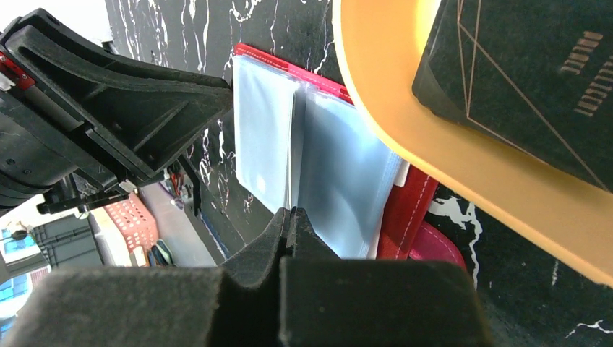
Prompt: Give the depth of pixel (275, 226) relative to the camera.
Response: about 0.113 m

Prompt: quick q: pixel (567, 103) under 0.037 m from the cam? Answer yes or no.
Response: no

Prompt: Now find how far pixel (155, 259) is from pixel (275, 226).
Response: about 0.749 m

